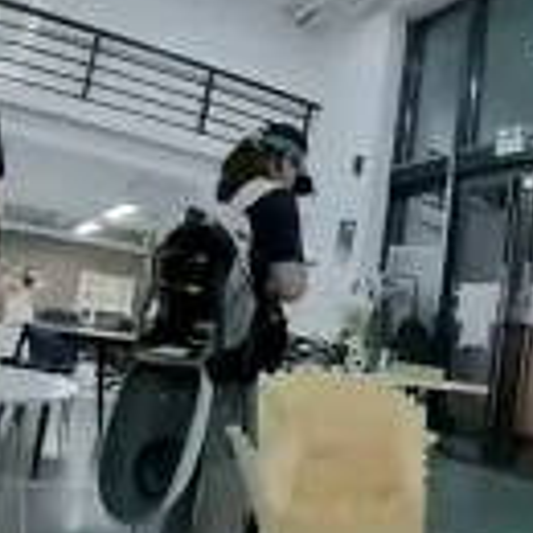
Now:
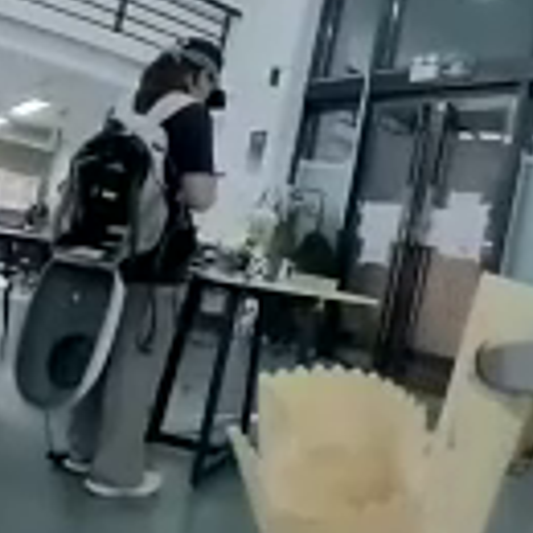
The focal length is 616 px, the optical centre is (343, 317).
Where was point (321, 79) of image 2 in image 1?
[405, 164]
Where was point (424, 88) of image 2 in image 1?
[511, 161]
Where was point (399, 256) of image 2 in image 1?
[500, 337]
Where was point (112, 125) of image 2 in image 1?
[193, 214]
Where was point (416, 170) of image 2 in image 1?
[510, 246]
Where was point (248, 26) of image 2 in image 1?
[328, 119]
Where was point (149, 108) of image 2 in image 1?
[231, 197]
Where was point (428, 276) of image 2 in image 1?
out of view
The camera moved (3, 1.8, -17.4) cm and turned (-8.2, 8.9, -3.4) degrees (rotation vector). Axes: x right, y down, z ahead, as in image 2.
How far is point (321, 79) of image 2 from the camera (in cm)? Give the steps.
In image 1: (405, 164)
Lens distortion: too large to triangulate
Estimated depth ≈ 610.2 cm
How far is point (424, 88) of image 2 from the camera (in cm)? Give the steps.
In image 1: (511, 161)
Lens distortion: too large to triangulate
Estimated depth ≈ 524.9 cm
